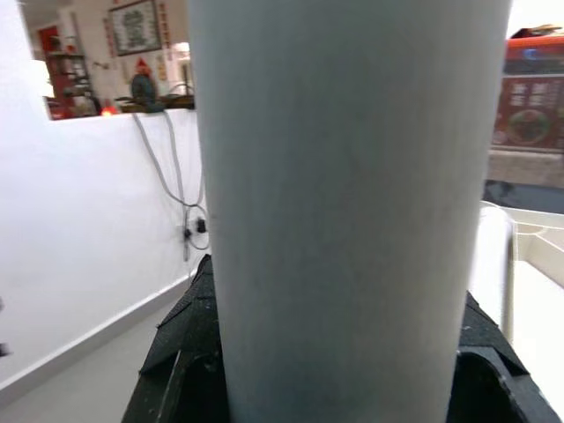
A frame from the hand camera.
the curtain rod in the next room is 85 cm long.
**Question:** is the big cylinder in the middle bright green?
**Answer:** no, it's grey

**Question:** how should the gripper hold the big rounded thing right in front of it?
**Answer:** grip both sides evenly and gently

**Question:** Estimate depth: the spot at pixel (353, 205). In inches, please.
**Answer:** 1.9 inches

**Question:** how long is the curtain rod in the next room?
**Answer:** the curtain rod in the next room is 85 cm long.

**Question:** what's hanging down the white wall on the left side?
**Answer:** those are some loose cables hanging down the wall.

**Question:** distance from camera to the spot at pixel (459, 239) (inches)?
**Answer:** 2.1 inches

